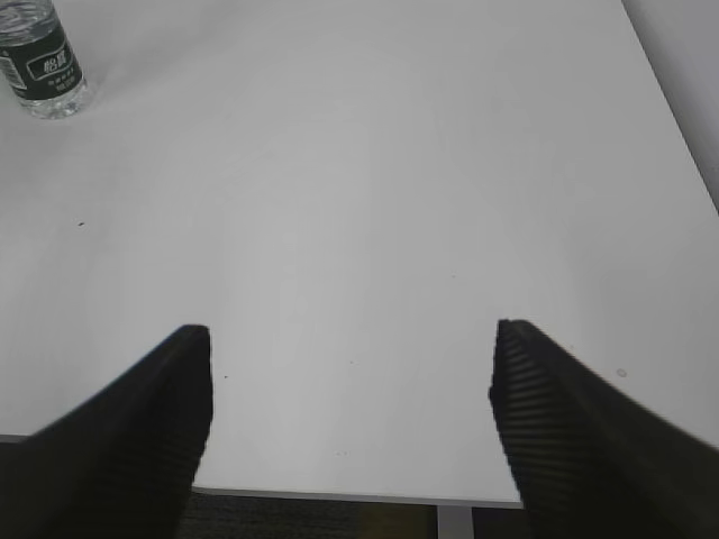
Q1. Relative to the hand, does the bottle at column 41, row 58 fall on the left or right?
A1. left

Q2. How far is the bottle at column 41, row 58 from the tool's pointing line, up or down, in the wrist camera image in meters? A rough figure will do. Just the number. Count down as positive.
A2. -0.03

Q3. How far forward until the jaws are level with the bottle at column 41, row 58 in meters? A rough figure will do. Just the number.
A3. 0.37

